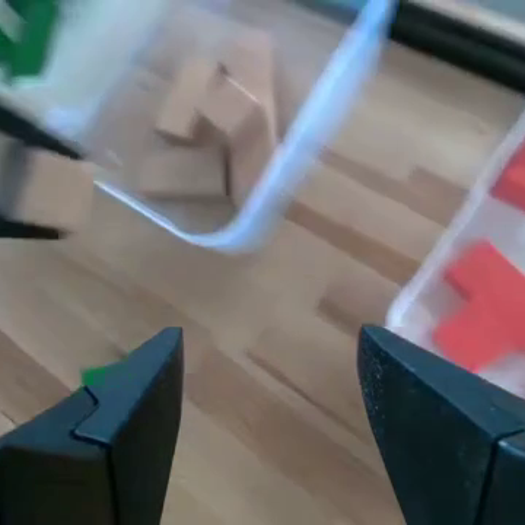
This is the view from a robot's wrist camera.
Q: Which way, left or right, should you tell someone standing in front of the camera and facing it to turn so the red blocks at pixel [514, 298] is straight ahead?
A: left
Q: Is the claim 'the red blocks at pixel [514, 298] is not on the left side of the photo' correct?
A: yes
